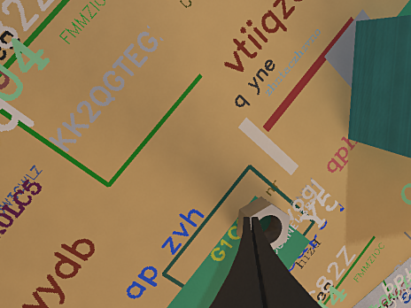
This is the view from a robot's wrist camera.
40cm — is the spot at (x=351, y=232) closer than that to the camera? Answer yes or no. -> yes
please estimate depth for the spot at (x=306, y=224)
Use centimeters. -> 18.6cm
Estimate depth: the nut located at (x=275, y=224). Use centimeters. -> 17.5cm
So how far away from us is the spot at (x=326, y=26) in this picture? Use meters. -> 0.167m
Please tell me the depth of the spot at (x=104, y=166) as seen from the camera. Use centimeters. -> 15.2cm
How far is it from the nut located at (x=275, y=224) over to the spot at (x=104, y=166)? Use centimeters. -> 7.6cm
